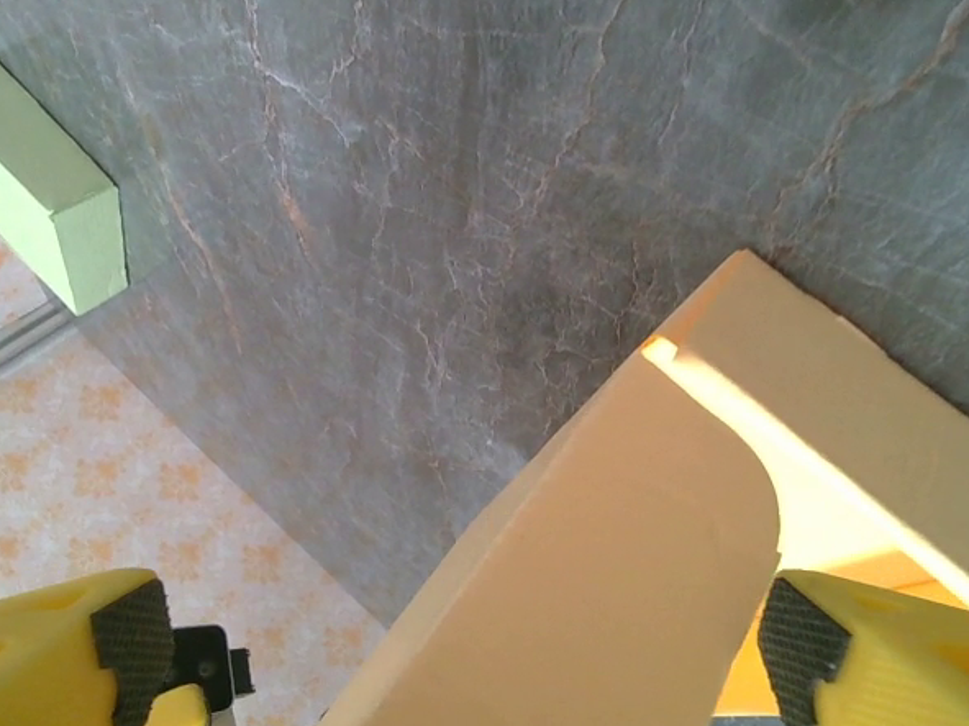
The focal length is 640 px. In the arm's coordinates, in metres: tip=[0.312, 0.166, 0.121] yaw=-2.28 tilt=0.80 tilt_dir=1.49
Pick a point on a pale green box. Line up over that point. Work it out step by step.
Pale green box: pixel (51, 204)
Spot straight below the gripper: (653, 361)
Offset right in the image ≈ -0.339 m
Offset up in the image ≈ -0.127 m (measured in the arm's xy plane; from this camera angle, the point appears above the landing spot)
Image right, in the arm's axes = (cos(yaw), sin(yaw)) = (cos(-2.28), sin(-2.28)) = (-0.651, -0.759)
Image up, in the arm's axes = (-sin(yaw), cos(yaw)) = (0.759, -0.651)
Move = offset right × image right + offset up × image up = -0.339 × (-0.651, -0.759) + (-0.127) × (0.759, -0.651) = (0.124, 0.340) m
Goal = tip + move = (0.312, 0.166) + (0.124, 0.340) = (0.436, 0.506) m
Length of the move = √(0.124² + 0.340²) = 0.362 m
Lined up already (within 0.02 m)? 0.362 ≥ 0.02, so no
